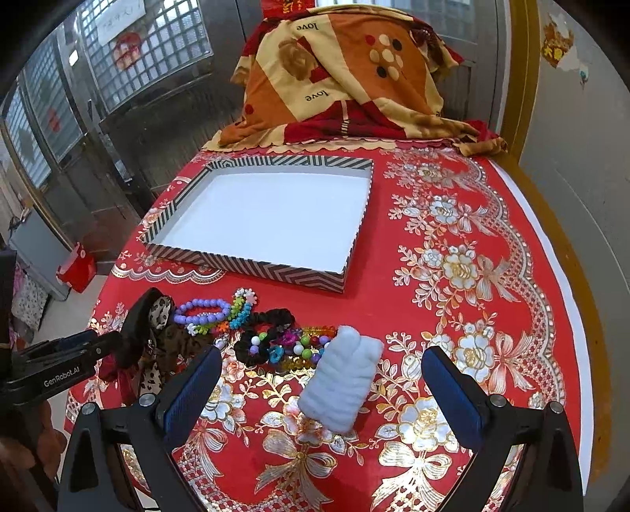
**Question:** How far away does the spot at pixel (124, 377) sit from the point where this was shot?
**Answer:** Close to 0.200 m.

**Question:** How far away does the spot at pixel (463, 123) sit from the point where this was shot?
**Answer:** Close to 0.425 m.

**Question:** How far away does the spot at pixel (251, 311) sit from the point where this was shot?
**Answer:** Close to 0.259 m.

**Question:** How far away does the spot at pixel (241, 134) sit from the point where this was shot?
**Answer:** Close to 0.527 m.

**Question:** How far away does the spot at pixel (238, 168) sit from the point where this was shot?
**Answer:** Close to 0.420 m.

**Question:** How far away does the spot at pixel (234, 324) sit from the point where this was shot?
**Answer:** Close to 0.242 m.

